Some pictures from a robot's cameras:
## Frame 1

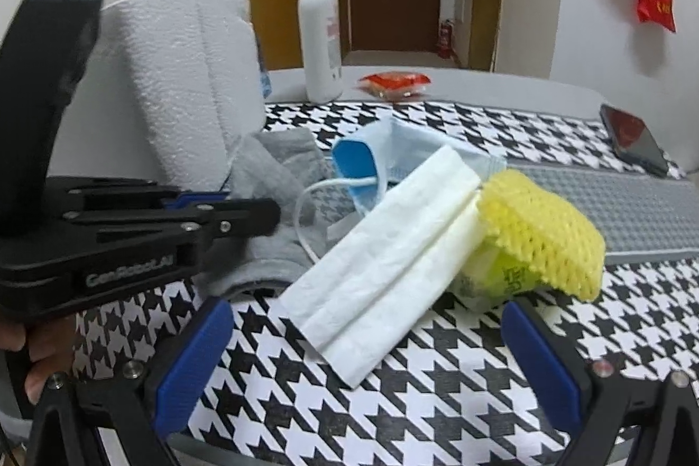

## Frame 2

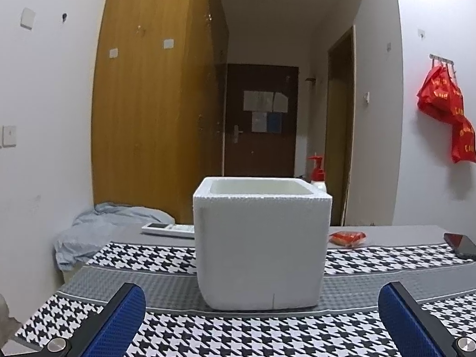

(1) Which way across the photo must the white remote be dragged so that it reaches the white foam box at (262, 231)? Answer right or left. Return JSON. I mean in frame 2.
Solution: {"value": "right"}
